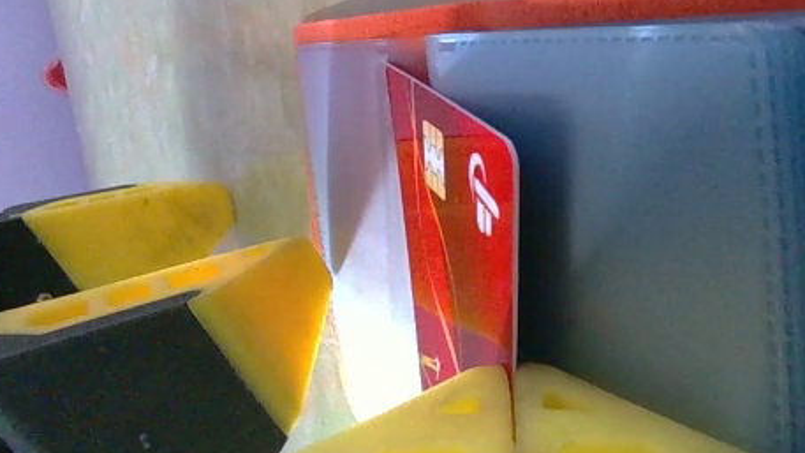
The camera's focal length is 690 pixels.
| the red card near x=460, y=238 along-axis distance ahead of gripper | 24 millimetres |
